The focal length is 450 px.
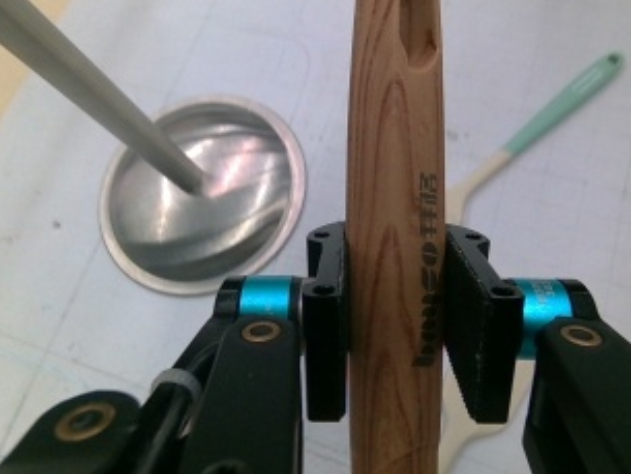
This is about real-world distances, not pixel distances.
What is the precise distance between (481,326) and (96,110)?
0.206 meters

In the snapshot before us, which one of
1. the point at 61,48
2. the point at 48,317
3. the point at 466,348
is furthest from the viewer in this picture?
the point at 48,317

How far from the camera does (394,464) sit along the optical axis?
0.092m

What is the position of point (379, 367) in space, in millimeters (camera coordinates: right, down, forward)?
(13, 26, 89)

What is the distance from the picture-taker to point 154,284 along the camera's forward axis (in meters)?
0.300

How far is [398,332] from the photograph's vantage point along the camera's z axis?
0.287 feet

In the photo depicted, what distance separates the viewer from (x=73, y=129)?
35.6cm

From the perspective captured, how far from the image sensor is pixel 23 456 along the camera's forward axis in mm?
49

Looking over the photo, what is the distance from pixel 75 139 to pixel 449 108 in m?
0.277

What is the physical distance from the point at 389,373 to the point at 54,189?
332 mm

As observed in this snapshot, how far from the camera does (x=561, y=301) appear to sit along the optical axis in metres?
0.072

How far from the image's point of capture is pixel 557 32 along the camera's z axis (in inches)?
11.92

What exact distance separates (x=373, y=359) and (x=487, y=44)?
0.295m

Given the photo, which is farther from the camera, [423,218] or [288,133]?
[288,133]

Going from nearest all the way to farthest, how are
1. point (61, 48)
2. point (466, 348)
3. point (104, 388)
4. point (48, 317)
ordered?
point (466, 348) → point (61, 48) → point (104, 388) → point (48, 317)

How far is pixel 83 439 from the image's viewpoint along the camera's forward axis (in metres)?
0.051

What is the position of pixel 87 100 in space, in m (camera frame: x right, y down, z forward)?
(-0.101, -0.061, 0.208)

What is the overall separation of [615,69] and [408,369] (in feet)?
0.968

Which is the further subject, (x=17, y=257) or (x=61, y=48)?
(x=17, y=257)

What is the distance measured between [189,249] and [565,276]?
23.5 centimetres

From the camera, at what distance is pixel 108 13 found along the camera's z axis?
385 millimetres

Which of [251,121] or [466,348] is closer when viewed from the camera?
[466,348]

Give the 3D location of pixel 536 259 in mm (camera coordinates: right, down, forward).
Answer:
(134, 14, 261)
